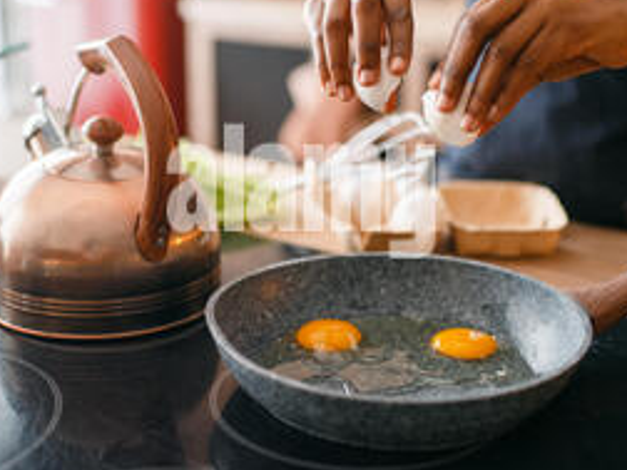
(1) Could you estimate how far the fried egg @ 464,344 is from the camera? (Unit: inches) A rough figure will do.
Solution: The fried egg @ 464,344 lies at roughly 41 inches from the camera.
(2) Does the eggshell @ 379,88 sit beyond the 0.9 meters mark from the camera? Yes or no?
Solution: yes
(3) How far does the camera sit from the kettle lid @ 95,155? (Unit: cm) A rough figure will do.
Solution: The kettle lid @ 95,155 has a depth from the camera of 113 centimeters.
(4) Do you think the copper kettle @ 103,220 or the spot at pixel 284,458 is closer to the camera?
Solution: Comparing the copper kettle @ 103,220 with the spot at pixel 284,458, the nearer to the camera is the spot at pixel 284,458.
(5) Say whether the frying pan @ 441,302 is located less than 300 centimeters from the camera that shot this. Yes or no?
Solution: yes
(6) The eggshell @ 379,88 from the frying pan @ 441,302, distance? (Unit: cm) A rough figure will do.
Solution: In the real scene, the eggshell @ 379,88 and the frying pan @ 441,302 are separated by 17 centimeters, point to point.
